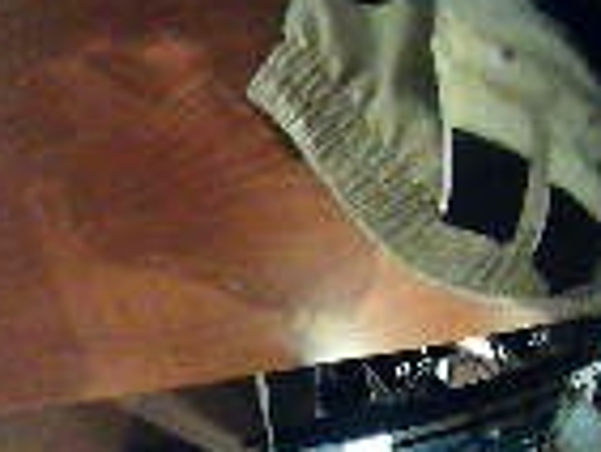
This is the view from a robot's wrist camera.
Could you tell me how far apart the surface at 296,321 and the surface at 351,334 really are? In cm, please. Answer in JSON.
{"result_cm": 4.0}

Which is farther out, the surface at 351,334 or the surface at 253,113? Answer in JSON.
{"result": "surface at 351,334"}

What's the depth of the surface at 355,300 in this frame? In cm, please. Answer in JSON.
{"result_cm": 21.5}

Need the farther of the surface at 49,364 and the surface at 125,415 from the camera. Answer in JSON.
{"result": "surface at 125,415"}

